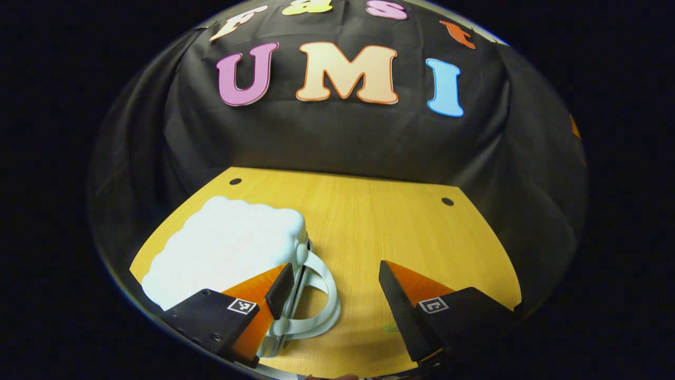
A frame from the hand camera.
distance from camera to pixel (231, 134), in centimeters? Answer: 58.0
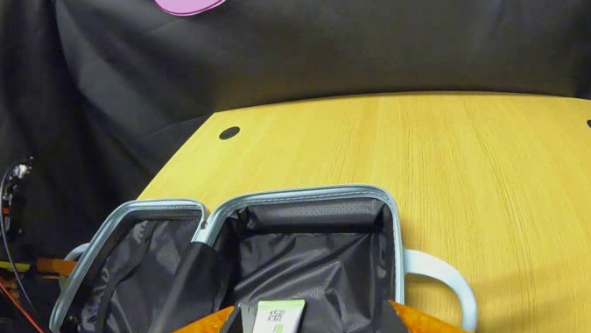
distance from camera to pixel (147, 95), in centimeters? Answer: 76.3
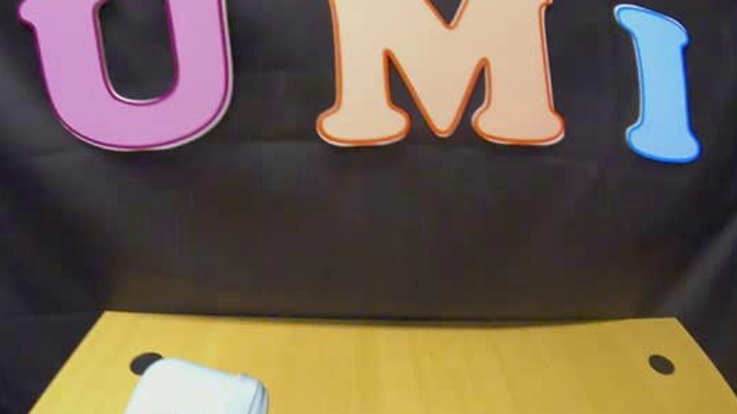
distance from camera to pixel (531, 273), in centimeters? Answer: 69.0
